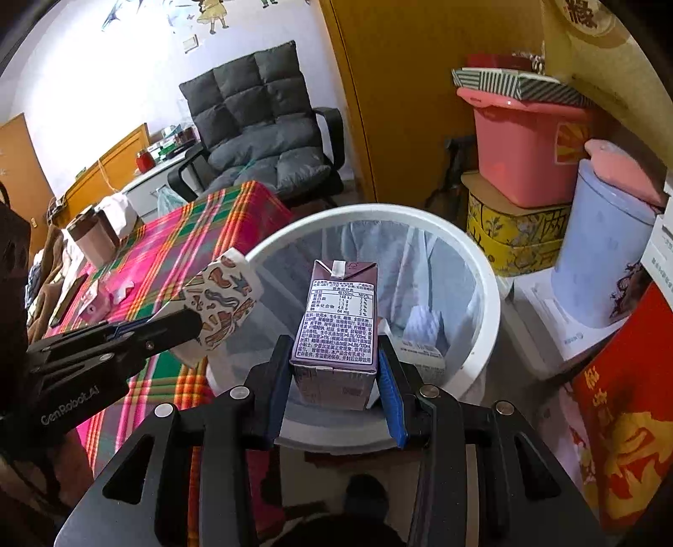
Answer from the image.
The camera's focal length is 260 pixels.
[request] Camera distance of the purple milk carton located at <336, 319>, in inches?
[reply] 4.5in.
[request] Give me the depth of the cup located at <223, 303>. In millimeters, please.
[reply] 156mm.
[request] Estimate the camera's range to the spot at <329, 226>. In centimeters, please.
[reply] 29.1cm.
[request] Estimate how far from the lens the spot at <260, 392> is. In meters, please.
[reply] 0.078m.
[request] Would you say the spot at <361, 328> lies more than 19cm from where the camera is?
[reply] No.
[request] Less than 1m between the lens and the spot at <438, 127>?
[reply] Yes.
